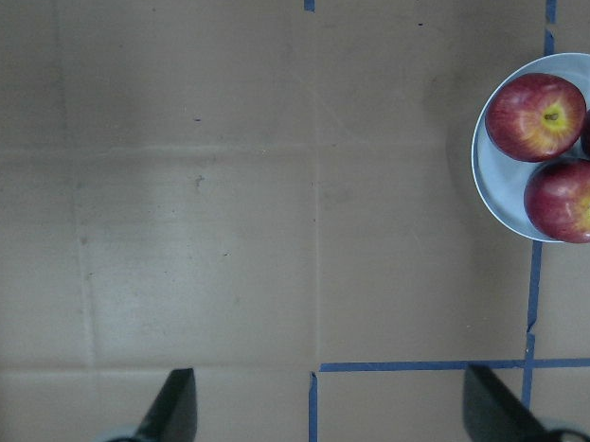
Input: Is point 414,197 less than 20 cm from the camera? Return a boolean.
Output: false
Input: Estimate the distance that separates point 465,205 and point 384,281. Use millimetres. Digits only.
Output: 116
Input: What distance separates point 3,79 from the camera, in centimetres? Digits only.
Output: 43.6
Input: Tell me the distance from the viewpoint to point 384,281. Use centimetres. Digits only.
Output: 46.7
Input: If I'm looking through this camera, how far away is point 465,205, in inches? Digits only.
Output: 17.8
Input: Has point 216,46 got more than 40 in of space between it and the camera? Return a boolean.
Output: false
